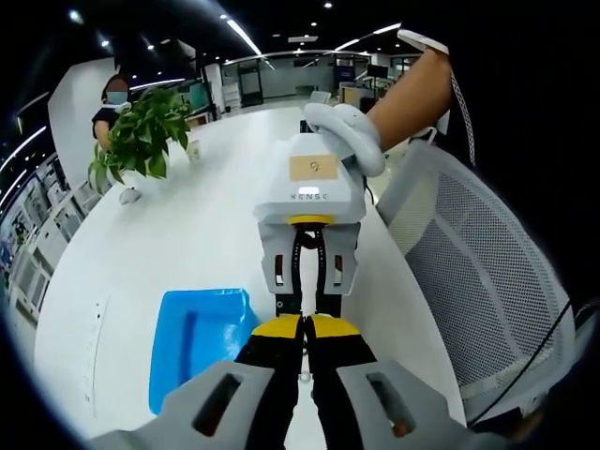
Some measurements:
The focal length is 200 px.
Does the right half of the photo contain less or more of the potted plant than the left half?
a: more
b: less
b
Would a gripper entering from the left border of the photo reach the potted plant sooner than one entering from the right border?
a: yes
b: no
a
